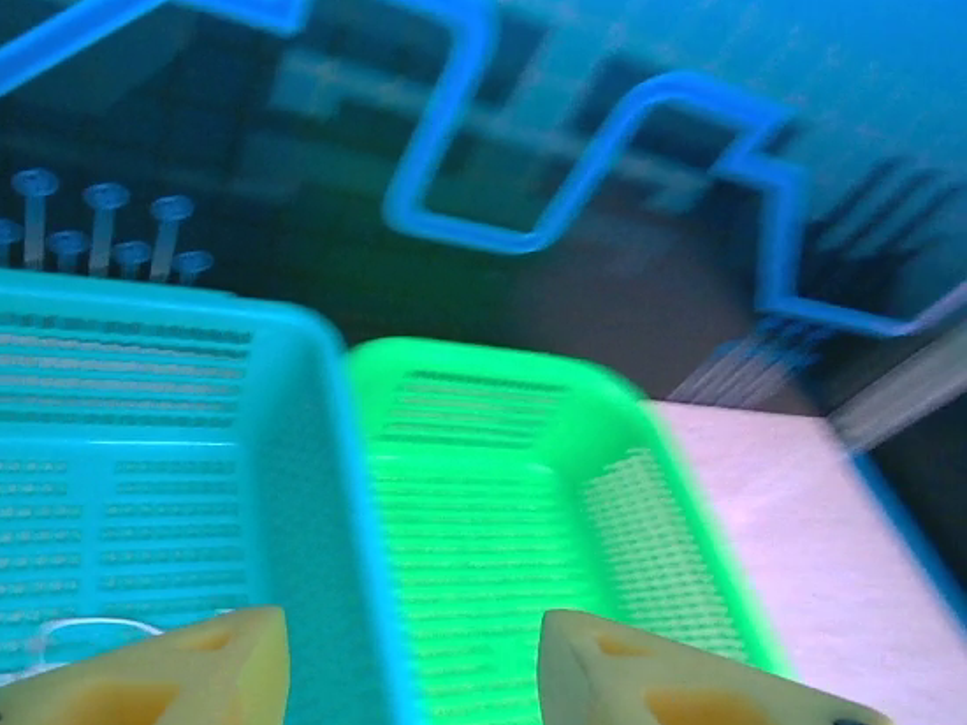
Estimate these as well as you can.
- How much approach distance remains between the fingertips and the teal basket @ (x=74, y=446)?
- It's 11.2 in.
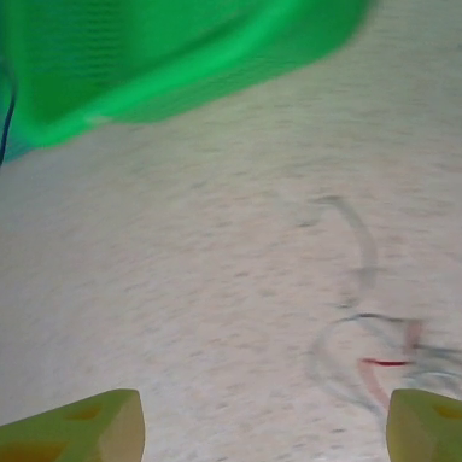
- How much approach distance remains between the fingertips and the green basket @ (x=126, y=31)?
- It's 13.3 in.
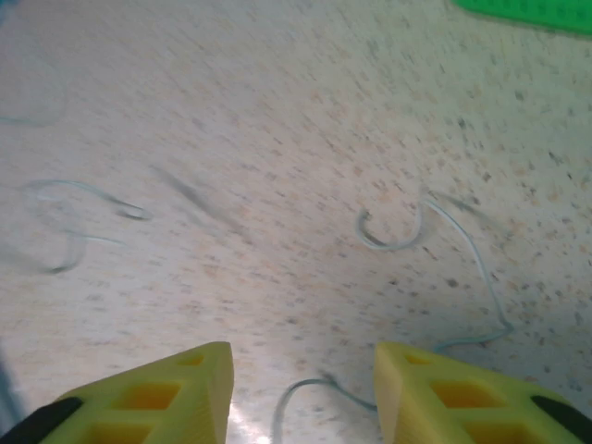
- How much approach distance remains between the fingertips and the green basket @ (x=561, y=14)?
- It's 4.1 in.
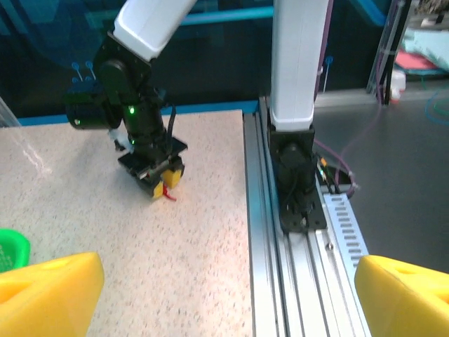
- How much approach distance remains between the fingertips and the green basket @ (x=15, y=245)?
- It's 7.7 in.
